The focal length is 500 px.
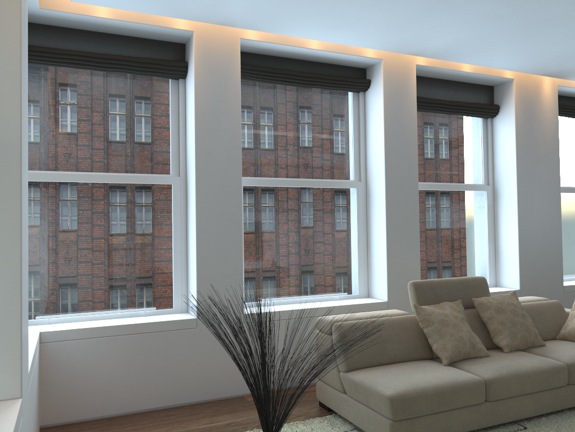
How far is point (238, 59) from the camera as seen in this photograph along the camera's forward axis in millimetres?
4212

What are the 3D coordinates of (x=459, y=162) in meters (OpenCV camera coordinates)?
(1.95, -0.61, 5.65)

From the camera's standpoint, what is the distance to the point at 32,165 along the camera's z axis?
3.89 metres

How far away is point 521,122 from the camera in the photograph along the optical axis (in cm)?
555

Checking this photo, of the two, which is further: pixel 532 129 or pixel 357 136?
pixel 532 129

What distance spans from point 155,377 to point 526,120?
470cm

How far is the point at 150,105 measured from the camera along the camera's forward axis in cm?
427

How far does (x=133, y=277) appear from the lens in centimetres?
413

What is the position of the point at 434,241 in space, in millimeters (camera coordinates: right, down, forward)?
(1599, 278, 5422)

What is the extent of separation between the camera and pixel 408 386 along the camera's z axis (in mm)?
3114

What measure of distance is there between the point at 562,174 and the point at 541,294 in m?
1.72

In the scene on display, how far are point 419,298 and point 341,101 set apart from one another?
217cm

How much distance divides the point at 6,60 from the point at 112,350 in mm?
2315

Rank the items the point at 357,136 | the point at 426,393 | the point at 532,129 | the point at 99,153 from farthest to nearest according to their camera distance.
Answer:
the point at 532,129 → the point at 357,136 → the point at 99,153 → the point at 426,393

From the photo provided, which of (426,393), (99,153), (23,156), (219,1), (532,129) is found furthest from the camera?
(532,129)

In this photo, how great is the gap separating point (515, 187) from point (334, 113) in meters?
2.22

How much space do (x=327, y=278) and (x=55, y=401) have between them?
254 centimetres

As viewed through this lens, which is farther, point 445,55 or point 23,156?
point 445,55

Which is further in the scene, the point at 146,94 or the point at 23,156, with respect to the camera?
the point at 146,94

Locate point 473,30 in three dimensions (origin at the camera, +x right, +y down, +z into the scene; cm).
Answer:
(154, -153, 413)

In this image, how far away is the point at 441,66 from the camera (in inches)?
201

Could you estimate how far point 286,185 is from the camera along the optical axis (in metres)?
4.71

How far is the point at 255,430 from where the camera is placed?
3372 millimetres
